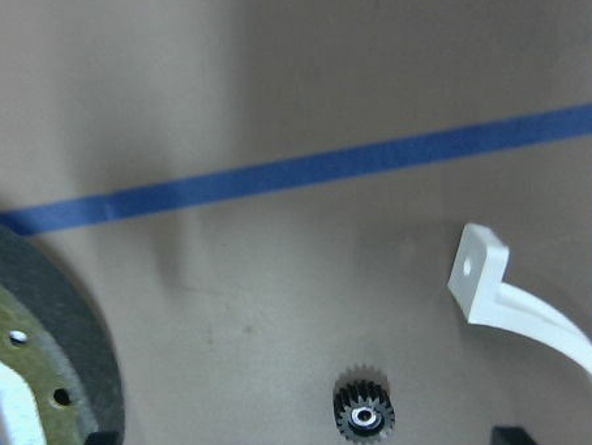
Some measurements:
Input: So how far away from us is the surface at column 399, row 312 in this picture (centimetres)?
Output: About 22.1 cm
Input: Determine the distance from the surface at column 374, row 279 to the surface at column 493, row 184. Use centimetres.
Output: About 5.1 cm
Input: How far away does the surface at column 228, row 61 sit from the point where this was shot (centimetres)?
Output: About 19.1 cm
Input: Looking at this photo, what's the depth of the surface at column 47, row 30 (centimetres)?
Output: About 18.4 cm
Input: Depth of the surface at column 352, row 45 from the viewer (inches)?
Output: About 7.5 in
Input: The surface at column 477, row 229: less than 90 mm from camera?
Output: No
